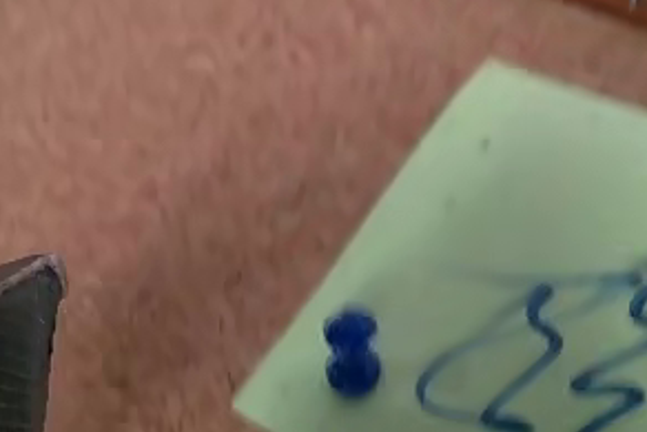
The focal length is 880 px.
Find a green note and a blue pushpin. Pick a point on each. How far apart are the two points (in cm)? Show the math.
Green note: at (528, 428), depth: about 11.4 cm
Blue pushpin: at (355, 368), depth: about 12.0 cm
Difference across the image: about 2.3 cm
Depth difference = 12.0 - 11.4 = 0.6 cm
Distance = sqrt(difference across the image^2 + depth difference^2) = sqrt(2.3^2 + 0.6^2) = 2.4 cm
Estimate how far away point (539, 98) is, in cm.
14.4
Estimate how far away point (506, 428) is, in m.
0.115
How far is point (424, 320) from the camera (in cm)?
12.5
